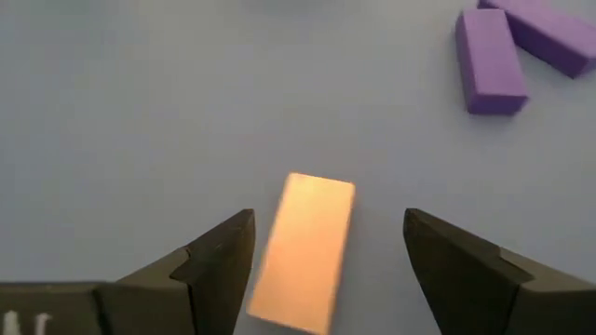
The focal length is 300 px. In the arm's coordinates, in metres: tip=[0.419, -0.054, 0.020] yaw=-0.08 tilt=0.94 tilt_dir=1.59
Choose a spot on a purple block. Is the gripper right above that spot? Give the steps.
Purple block: pixel (495, 91)
Spot straight below the gripper: (329, 229)
Gap right in the picture ~ 0.087 m
Gap up in the picture ~ 0.071 m
Picture right, in the arm's axes = (cos(yaw), sin(yaw)) = (cos(-0.08), sin(-0.08)) = (0.997, -0.080)
Picture up, in the arm's axes = (-sin(yaw), cos(yaw)) = (0.080, 0.997)
Move = gap right * picture right + gap up * picture up = 0.087 * (0.997, -0.080) + 0.071 * (0.080, 0.997) = (0.092, 0.064) m
Target = tip + move = (0.419, -0.054) + (0.092, 0.064) = (0.511, 0.010) m
Length of the move = sqrt(0.092**2 + 0.064**2) = 0.112 m
Lined up (within 0.02 m)? 0.112 >= 0.02, so no
